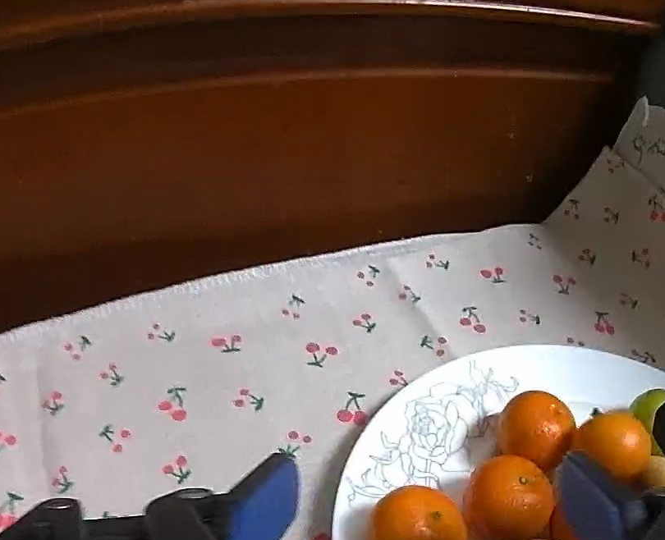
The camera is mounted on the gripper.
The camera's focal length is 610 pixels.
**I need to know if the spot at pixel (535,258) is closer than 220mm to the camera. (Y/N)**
N

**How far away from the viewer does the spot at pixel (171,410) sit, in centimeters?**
25.2cm

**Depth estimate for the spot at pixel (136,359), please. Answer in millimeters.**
272mm

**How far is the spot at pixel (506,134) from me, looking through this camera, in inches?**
13.5in

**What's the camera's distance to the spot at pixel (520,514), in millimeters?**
192mm

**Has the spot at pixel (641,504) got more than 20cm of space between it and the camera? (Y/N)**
N

